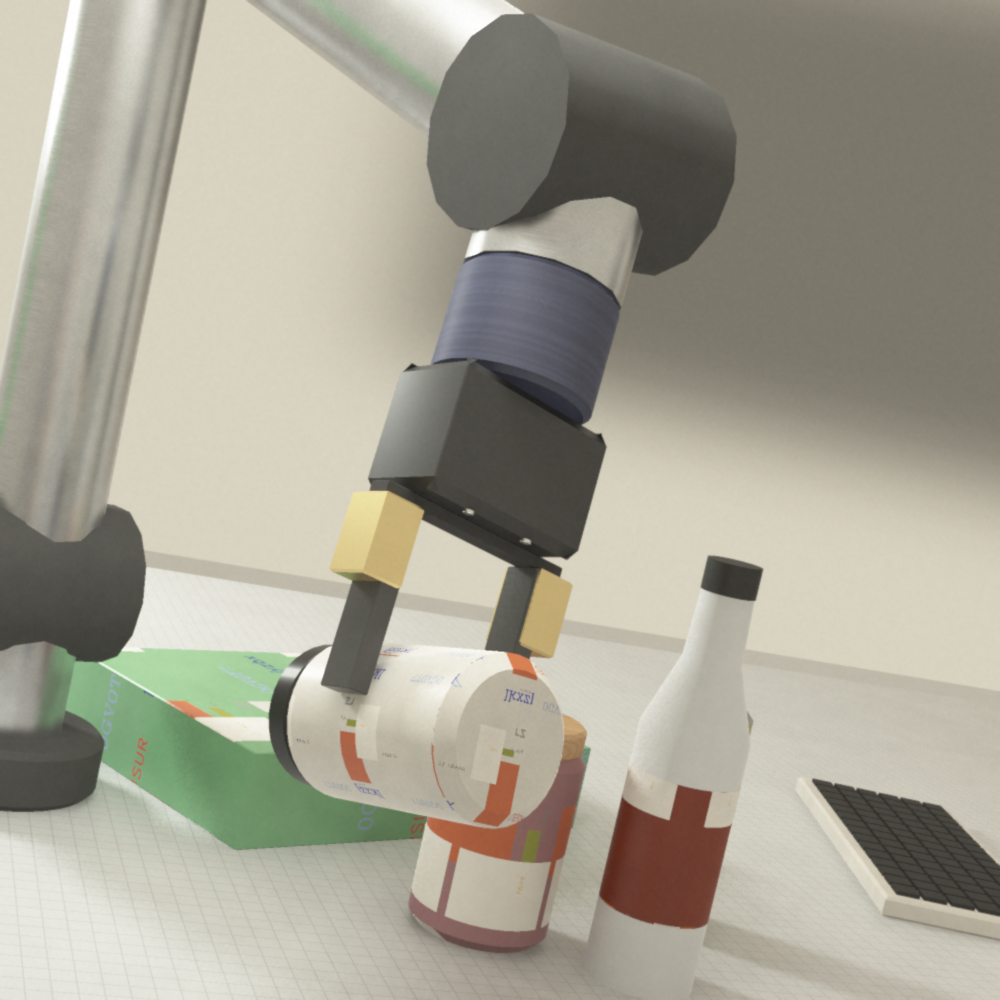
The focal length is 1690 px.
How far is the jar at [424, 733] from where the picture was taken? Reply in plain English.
About 63.6 cm.
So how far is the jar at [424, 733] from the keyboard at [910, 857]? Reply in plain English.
Around 69.5 cm, point to point.
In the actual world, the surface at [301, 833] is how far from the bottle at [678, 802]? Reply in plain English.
Close to 24.9 cm.
